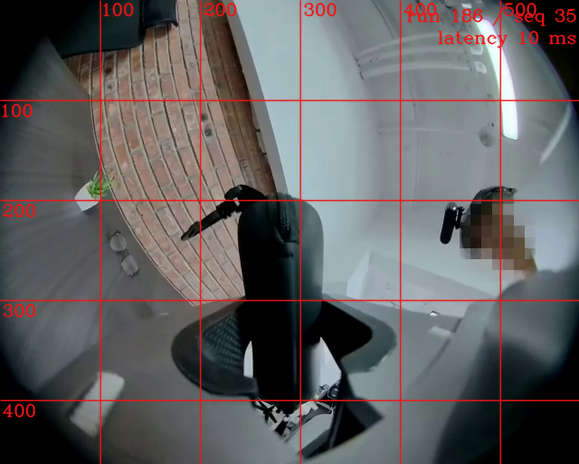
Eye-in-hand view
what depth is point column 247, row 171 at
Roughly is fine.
61 cm
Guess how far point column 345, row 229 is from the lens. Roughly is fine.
112 cm
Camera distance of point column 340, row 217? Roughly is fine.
102 cm
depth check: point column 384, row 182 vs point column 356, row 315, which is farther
Point column 384, row 182
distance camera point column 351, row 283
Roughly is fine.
98 cm
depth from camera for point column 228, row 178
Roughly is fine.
56 cm
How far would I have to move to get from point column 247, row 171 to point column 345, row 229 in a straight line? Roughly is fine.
91 cm
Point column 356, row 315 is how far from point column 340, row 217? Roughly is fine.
103 cm
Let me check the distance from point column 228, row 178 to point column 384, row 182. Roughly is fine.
202 cm
